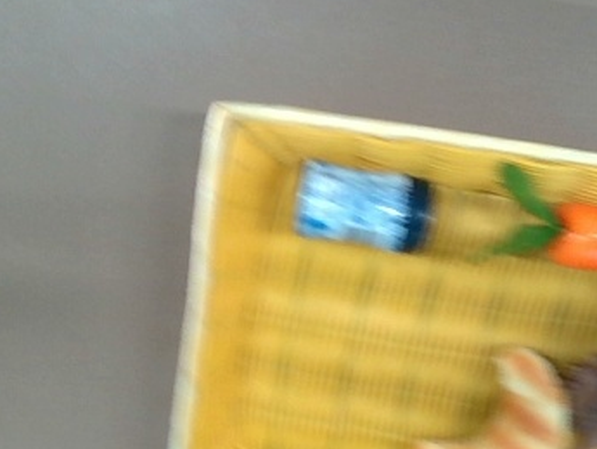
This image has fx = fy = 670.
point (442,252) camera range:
441 millimetres.
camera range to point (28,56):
451 millimetres.
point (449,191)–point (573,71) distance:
107 millimetres.
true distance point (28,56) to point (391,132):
249 millimetres.
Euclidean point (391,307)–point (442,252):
51 millimetres.
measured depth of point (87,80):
450 millimetres.
